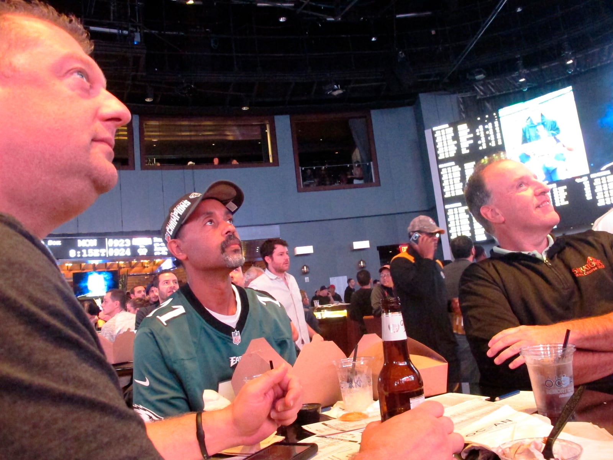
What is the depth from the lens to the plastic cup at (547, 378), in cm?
107.2
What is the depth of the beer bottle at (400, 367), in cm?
107.9
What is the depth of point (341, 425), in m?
1.146
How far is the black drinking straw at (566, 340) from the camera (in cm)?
108.9
